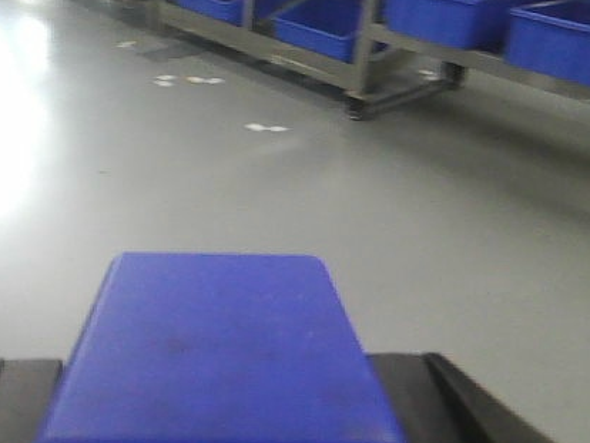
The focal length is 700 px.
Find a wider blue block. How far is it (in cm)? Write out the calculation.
Location: (221, 438)
Edges: (47, 415), (392, 415)
Size in pixels = 392 - 47 = 345 px
True size ≈ 4.1 cm
Depth = focal length · true size / size in pixels = 700 · 4.1 / 345 = 8.3 cm
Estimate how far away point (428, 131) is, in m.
2.694
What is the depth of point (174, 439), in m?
0.081
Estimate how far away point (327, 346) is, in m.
0.101
